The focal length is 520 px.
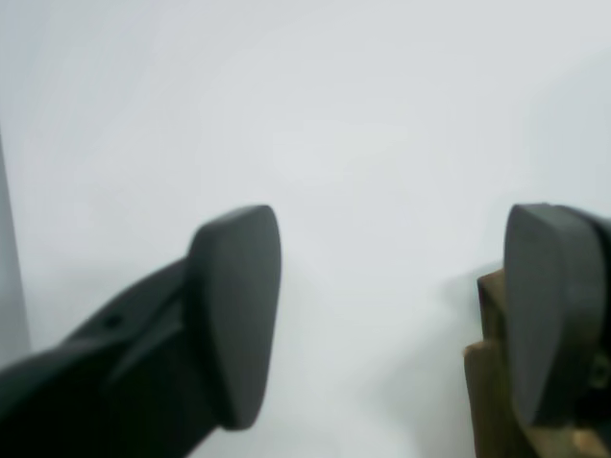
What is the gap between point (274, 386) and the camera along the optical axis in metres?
0.253

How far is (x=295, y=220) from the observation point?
0.821 ft

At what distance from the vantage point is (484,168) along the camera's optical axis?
199 mm

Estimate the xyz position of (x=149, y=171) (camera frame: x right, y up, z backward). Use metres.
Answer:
(-0.079, 0.029, -0.298)

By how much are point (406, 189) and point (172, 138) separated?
0.134 metres

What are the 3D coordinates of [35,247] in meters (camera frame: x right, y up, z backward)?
(-0.153, -0.012, -0.337)

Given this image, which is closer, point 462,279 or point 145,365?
point 145,365

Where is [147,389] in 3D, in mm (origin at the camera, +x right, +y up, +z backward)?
(-22, -23, -80)

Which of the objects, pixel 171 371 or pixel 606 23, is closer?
pixel 171 371

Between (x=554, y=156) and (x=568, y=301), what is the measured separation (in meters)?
0.130

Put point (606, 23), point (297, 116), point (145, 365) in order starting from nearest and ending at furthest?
point (145, 365)
point (606, 23)
point (297, 116)

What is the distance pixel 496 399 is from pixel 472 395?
0.033 feet

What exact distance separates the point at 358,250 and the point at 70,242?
0.180m

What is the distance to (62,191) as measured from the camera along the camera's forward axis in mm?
327

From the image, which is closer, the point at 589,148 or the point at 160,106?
the point at 589,148

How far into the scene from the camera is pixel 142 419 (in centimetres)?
7.9

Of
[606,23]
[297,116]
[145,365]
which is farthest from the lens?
[297,116]

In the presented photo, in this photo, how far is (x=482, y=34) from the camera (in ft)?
0.663

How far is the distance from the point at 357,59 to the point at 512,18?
0.068 meters

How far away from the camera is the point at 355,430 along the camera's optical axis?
0.226 meters

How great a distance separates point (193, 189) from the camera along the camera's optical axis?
28.5 centimetres

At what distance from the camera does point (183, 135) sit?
11.31 inches

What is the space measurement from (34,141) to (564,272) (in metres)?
0.328
